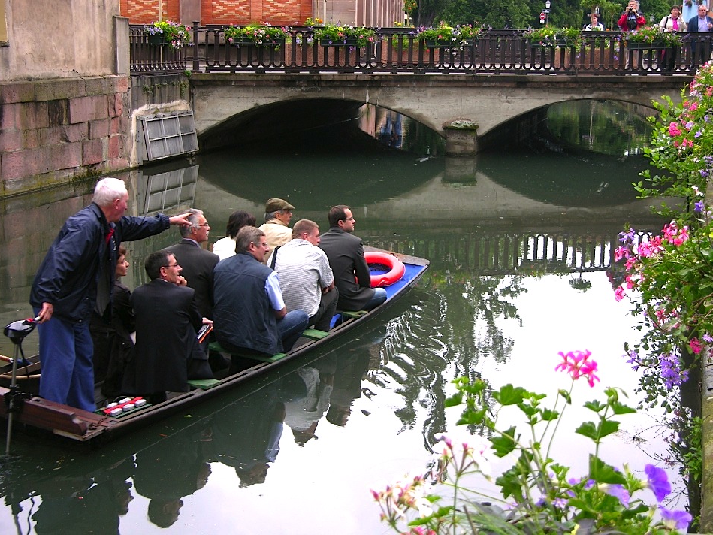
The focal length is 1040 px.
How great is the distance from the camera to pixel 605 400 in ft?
21.8

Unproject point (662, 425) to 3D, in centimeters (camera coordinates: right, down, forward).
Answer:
(185, 96, 630)

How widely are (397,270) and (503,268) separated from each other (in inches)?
85.3

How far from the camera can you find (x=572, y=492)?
9.88 ft

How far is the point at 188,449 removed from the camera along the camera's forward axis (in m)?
6.05

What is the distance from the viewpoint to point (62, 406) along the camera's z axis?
5492mm

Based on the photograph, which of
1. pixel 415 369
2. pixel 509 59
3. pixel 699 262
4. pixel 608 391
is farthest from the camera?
pixel 509 59

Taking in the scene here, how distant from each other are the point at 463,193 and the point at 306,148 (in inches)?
273

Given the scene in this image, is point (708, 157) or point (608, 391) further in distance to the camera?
point (708, 157)

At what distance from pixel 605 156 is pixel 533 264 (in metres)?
11.1

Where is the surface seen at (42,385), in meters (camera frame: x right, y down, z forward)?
(-1.73, 0.65, 5.72)

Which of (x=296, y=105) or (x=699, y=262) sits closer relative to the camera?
(x=699, y=262)

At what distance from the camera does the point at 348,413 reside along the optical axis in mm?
6715

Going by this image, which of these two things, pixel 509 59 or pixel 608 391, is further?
pixel 509 59

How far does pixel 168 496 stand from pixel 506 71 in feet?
52.5

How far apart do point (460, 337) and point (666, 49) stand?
13218 millimetres

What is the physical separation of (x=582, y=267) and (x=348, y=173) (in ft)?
26.3

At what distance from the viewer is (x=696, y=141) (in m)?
8.98

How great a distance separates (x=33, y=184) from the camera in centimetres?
1477

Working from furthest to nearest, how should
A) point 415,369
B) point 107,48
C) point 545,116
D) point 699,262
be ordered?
point 545,116
point 107,48
point 415,369
point 699,262

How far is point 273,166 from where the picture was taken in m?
19.5

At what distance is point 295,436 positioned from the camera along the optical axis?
630cm

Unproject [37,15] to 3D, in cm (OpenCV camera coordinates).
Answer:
(-462, -365, 1505)
